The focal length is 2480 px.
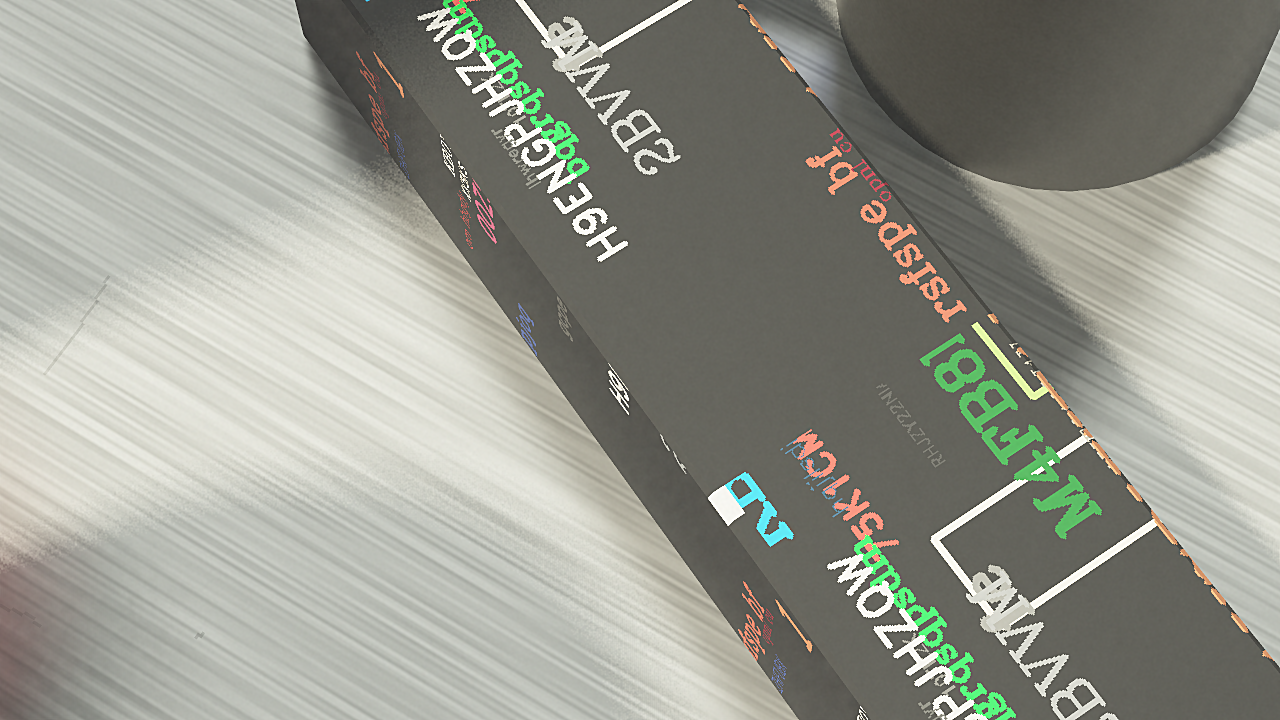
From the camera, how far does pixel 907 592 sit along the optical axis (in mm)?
302

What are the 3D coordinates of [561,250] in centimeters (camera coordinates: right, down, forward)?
(-1.0, -1.4, 32.1)

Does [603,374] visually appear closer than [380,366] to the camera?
Yes

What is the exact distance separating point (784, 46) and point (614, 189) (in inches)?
2.45

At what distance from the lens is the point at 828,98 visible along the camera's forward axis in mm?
372

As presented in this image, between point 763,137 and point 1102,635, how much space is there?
7.9cm

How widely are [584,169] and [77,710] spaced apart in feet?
0.329

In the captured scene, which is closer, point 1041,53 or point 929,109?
point 1041,53

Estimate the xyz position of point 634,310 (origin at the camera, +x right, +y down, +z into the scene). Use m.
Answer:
(-0.001, -0.006, 0.317)

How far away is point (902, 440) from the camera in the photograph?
0.310 m

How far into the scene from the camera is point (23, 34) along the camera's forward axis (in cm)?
37.7

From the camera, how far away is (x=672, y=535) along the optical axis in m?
0.340

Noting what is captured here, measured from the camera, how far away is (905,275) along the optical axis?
1.048ft

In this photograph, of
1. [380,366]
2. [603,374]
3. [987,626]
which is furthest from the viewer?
[380,366]

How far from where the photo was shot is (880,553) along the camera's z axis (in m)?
0.304

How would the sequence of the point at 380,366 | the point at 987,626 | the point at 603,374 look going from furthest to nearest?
the point at 380,366 → the point at 603,374 → the point at 987,626

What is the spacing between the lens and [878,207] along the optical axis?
323mm

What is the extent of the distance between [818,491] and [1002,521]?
23mm

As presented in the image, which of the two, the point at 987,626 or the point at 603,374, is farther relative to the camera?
the point at 603,374

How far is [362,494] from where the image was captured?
0.347 meters

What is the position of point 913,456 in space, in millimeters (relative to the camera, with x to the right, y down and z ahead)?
(34, 12, 309)

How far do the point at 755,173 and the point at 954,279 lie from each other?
30 millimetres

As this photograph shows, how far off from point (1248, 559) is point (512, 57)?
0.402 ft
